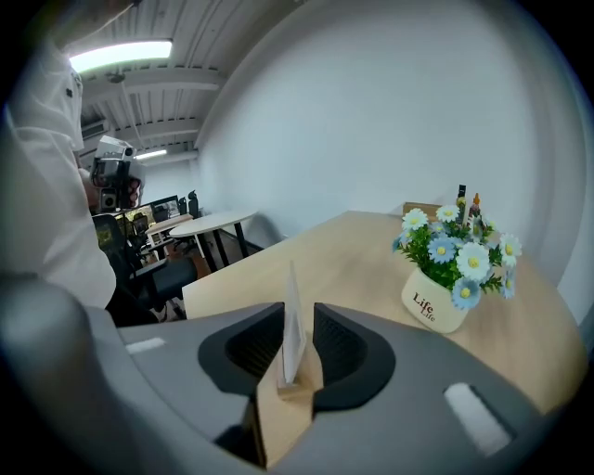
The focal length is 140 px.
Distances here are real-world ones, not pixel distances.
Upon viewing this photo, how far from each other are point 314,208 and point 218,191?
264.4 cm

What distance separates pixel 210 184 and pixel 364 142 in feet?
12.166

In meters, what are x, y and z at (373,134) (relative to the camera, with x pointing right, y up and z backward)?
(0.455, 0.606, -0.675)

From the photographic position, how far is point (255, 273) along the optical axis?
0.382m

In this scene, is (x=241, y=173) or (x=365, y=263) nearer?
(x=365, y=263)

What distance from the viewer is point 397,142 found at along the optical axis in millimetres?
603

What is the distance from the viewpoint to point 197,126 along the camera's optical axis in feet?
8.889

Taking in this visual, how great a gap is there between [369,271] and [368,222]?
431 mm

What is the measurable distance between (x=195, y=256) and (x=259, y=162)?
7.699 feet

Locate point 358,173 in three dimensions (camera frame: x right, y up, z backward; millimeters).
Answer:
(402, 408, -840)

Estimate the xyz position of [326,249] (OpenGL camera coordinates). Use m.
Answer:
(0.096, -0.047, -0.468)

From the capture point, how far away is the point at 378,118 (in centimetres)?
61.1

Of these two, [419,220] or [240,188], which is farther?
[240,188]

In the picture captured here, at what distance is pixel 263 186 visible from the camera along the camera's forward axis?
1610 millimetres

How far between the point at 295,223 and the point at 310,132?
85.5 cm

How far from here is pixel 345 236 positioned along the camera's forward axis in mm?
549

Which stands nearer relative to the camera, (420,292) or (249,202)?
(420,292)

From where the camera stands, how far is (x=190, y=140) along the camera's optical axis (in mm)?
3550

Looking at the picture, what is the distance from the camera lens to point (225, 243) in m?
2.963

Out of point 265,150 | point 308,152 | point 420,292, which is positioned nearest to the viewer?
point 420,292

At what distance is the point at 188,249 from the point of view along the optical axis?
277.1 cm

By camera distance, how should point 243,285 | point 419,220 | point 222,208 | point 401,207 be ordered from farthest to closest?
point 222,208 → point 401,207 → point 243,285 → point 419,220

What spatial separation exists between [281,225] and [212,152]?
8.124ft
